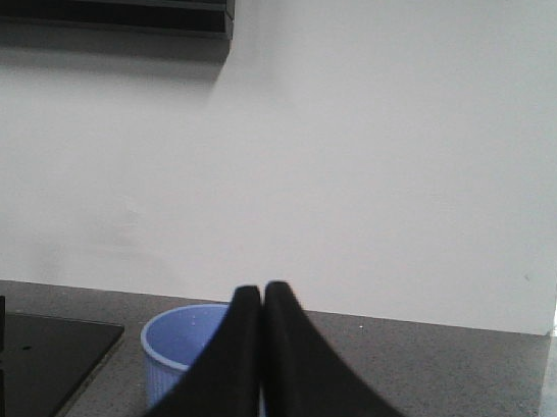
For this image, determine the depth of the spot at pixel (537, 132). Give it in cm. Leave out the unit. 55.5
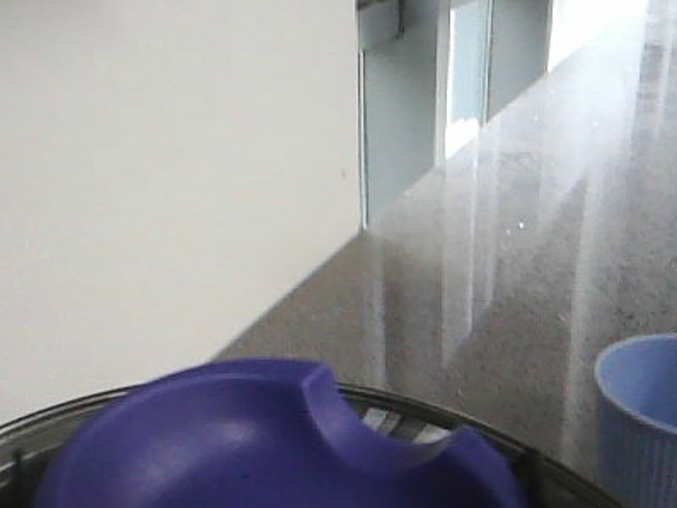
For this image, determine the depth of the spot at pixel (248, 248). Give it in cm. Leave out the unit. 62.6
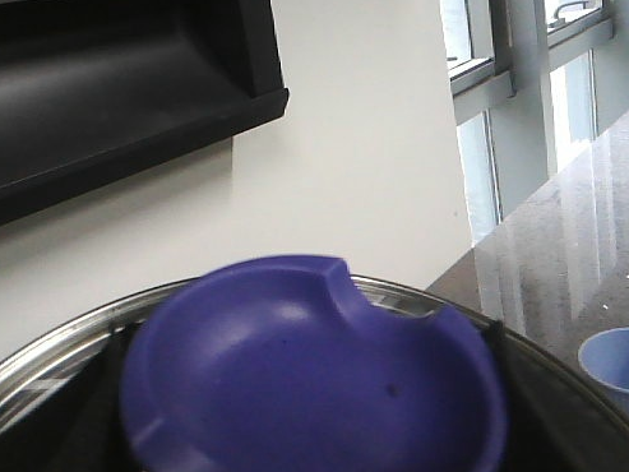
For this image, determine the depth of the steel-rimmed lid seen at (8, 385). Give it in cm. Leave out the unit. 16.9
